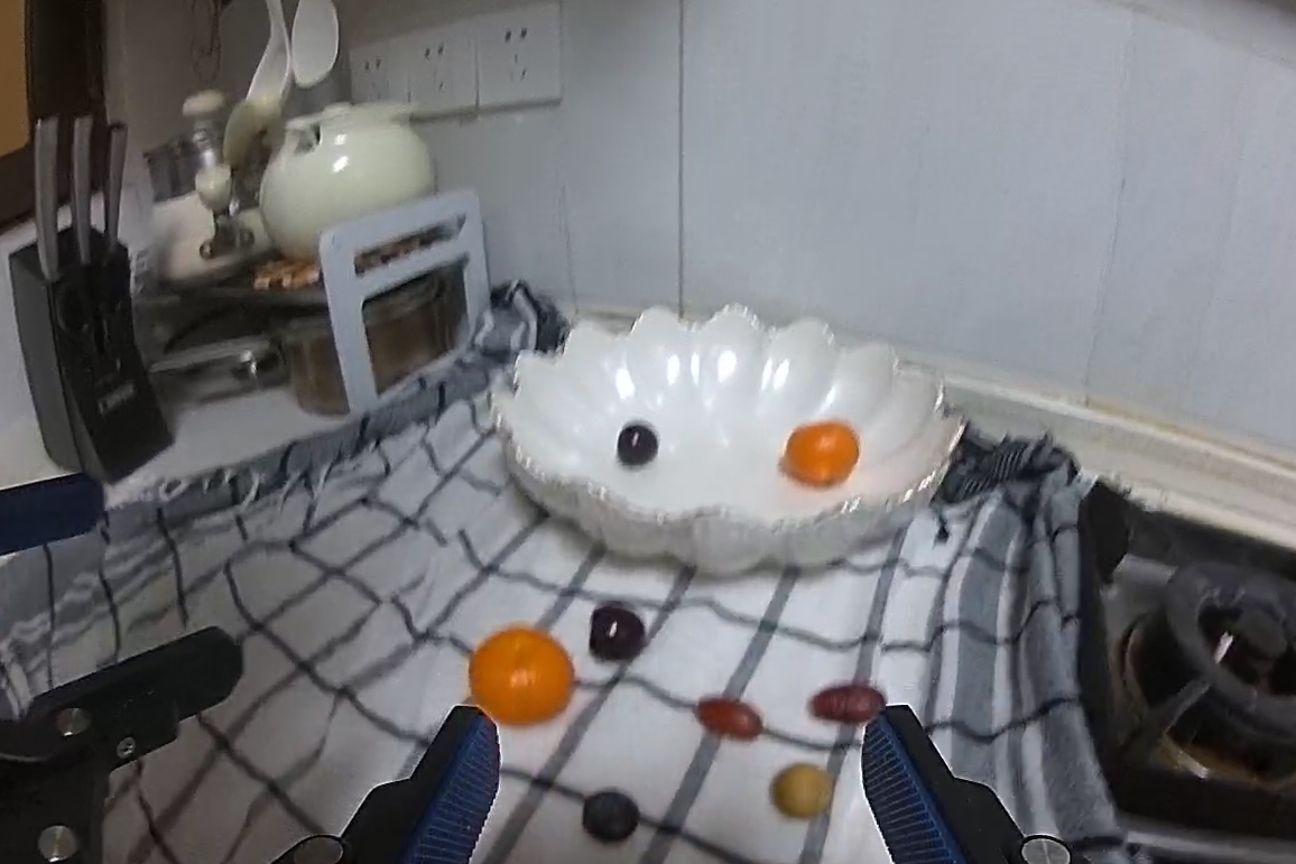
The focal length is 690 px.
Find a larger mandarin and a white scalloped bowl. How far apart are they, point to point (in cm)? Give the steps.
Larger mandarin: at (521, 676), depth: about 27.4 cm
White scalloped bowl: at (728, 530), depth: about 30.4 cm
Offset across the image: about 10.5 cm
Depth offset = 30.4 - 27.4 = 3.0 cm
Straight-line distance = sqrt(offset across the image^2 + depth offset^2) = sqrt(10.5^2 + 3.0^2) = 10.9 cm
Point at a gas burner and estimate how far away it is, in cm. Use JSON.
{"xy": [1231, 655], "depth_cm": 25.2}
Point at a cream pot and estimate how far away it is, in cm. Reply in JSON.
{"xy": [345, 178], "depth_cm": 45.0}
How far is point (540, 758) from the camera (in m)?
0.274
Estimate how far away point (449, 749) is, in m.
0.102
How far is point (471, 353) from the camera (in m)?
0.569
